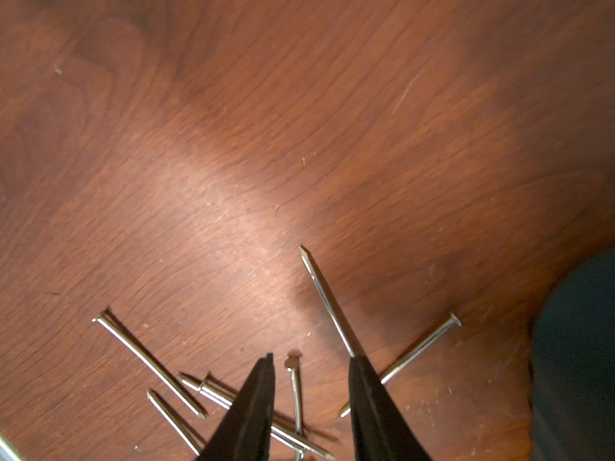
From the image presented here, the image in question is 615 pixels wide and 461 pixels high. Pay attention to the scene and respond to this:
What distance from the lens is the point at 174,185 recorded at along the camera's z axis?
0.111 m

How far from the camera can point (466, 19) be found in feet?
0.261

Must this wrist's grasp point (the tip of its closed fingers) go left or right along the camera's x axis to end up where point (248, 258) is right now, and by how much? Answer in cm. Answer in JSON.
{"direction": "left", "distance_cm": 3.0}

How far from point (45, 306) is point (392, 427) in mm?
175

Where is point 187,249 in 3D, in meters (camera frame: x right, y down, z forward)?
(-0.053, 0.008, 0.118)

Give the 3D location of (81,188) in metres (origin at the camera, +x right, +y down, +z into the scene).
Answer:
(-0.100, -0.018, 0.118)

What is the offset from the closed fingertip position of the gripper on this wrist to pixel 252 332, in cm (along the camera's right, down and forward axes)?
(-3.0, -0.5, 2.8)

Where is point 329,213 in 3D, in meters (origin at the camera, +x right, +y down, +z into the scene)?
(0.009, -0.007, 0.103)

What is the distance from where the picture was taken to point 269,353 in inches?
4.91

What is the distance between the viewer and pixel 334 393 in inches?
4.93

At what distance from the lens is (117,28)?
0.321 ft

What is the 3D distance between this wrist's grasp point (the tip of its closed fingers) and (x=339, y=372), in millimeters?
31

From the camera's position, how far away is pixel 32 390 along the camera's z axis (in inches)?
6.26

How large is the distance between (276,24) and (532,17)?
0.081 m

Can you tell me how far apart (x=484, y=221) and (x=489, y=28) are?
5.9 centimetres

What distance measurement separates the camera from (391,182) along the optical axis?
9.6cm

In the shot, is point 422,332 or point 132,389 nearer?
point 422,332

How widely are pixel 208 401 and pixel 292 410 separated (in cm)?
4.5

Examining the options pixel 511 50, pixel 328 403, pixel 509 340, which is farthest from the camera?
pixel 328 403

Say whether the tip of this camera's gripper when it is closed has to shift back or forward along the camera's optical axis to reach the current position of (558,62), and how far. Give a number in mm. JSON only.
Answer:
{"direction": "back", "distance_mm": 17}

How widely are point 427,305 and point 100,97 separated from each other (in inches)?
6.05

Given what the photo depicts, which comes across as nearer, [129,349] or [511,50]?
[511,50]

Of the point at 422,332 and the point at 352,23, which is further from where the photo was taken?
the point at 422,332

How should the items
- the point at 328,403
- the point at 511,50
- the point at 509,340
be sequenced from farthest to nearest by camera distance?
the point at 328,403, the point at 509,340, the point at 511,50

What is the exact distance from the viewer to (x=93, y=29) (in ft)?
0.326

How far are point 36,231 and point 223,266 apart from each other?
0.093 metres

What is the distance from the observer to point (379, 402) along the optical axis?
72mm
